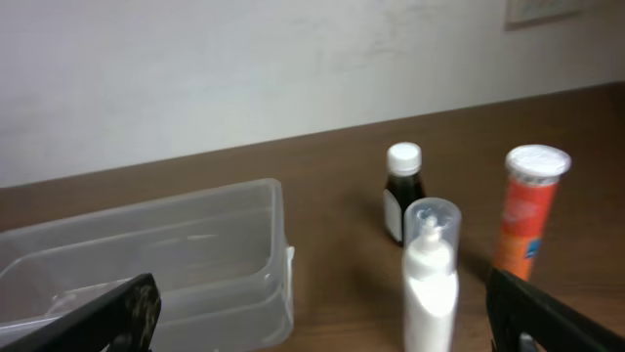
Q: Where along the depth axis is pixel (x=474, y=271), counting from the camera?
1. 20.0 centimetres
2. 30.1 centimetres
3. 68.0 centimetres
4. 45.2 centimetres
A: 2
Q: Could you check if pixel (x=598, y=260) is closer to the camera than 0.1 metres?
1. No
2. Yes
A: 1
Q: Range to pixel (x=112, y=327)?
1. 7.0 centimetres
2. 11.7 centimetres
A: 1
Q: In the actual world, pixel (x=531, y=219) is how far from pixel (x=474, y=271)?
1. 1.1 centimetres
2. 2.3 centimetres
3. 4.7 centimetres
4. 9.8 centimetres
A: 4
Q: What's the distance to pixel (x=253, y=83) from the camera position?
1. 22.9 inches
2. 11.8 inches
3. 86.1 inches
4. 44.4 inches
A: 1
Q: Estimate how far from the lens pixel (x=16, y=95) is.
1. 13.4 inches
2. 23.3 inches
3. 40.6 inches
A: 2
